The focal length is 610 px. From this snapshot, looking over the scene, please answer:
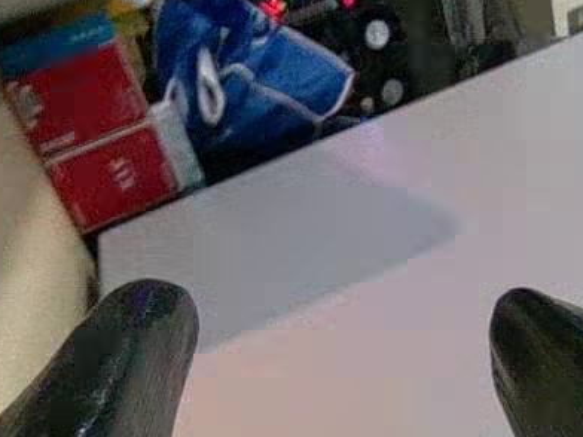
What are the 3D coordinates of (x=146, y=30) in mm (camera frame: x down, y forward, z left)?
(-265, 878, 204)

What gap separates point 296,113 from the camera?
0.874 meters

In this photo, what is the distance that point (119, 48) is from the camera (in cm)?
75.5

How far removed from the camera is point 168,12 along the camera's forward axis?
2.812 feet

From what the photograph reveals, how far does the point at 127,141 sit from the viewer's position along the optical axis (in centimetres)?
76.7

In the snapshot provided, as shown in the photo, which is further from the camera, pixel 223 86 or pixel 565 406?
pixel 223 86

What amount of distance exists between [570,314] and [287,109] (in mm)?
801

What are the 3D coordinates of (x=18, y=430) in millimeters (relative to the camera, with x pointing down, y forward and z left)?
(22, 63, 29)

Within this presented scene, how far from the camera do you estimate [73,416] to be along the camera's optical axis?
0.208 feet

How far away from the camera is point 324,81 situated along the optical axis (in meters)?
0.898

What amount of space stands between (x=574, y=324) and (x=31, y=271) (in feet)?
1.586

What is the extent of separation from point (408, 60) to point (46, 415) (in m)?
1.111

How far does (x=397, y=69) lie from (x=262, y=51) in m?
0.329

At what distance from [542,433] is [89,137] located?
0.735 meters

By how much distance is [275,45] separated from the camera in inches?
34.94

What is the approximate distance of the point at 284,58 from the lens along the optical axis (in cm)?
88.4

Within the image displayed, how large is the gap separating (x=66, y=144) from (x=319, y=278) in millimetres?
437

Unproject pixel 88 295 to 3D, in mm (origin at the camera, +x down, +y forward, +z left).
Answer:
(83, 655, 219)

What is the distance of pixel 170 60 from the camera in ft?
2.763
